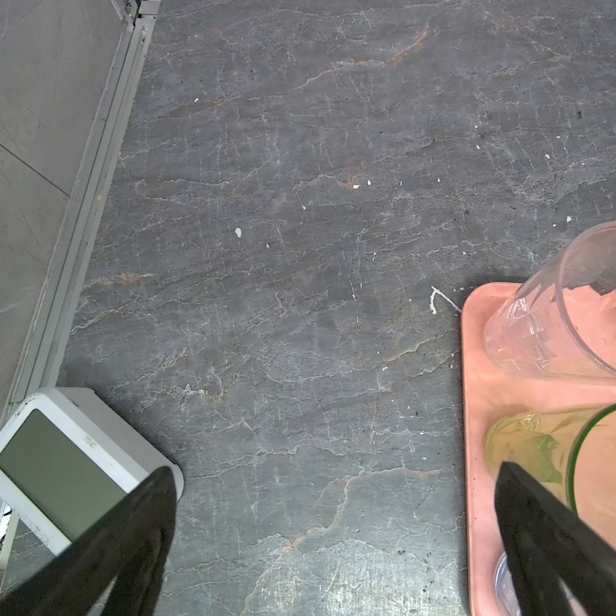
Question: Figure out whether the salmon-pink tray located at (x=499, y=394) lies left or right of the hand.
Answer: Right

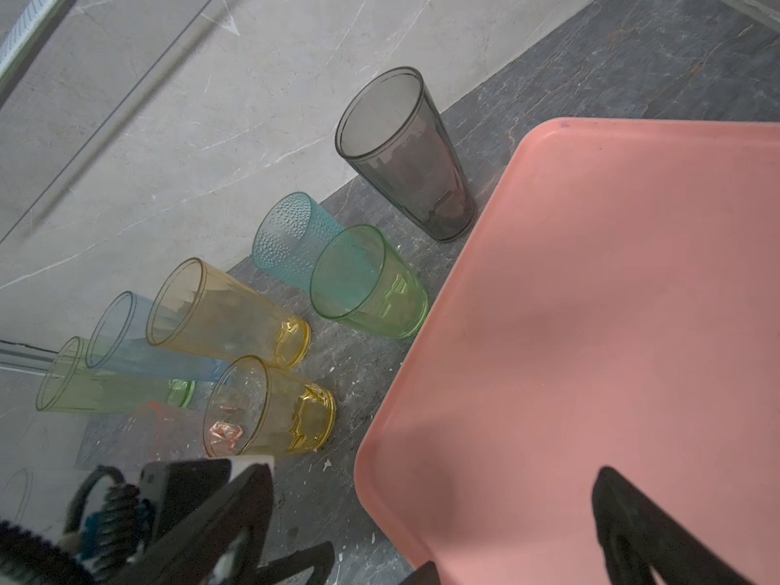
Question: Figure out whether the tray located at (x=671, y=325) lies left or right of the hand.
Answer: Right

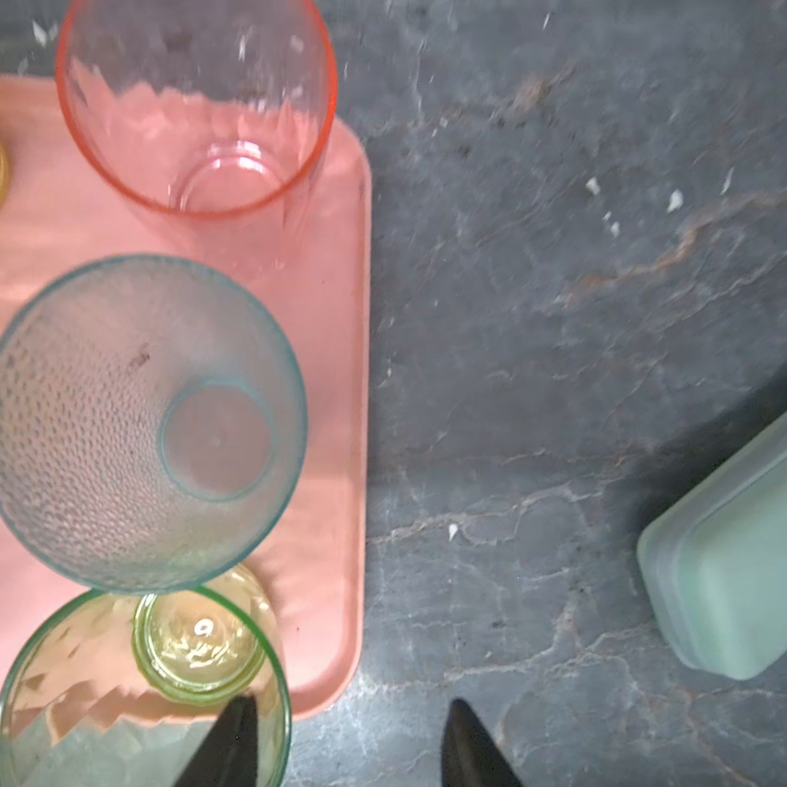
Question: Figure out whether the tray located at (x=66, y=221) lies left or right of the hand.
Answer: Left

